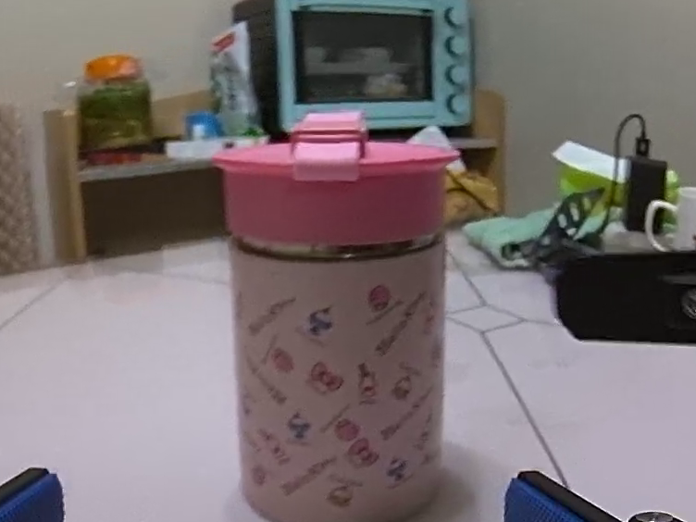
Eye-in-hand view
1. For a 1 cm opening, is the pink strap narrow enough? Return a boolean.
False
2. Estimate the true distance between the pink strap at x=329, y=145 and the teal oven at x=385, y=53. (Unit: centimetres) Number only.
126.6
